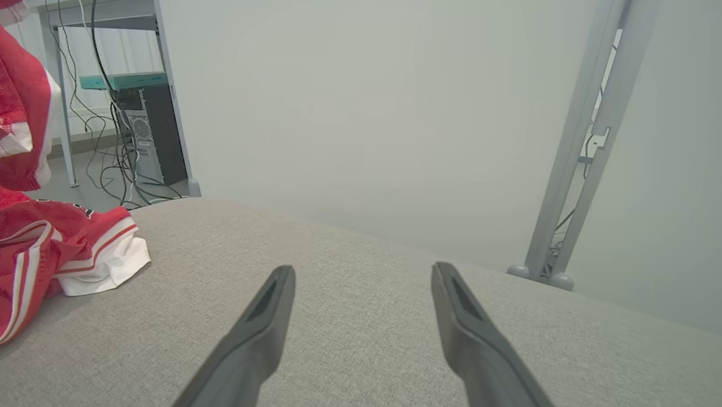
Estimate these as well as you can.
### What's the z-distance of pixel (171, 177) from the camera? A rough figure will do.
155 cm

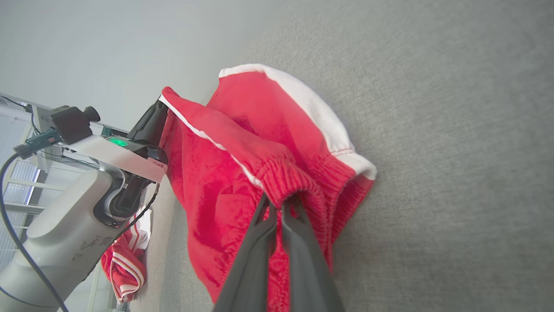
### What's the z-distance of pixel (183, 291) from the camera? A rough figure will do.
27 cm

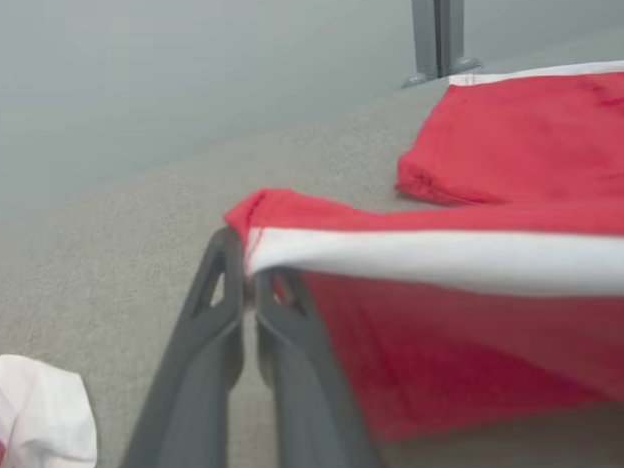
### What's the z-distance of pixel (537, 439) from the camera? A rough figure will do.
17 cm

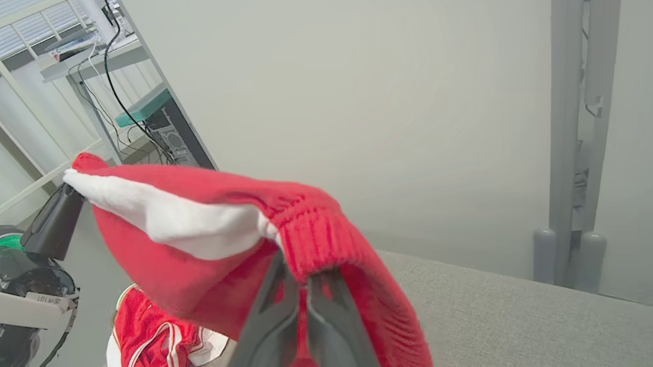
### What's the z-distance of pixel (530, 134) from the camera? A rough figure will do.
62 cm

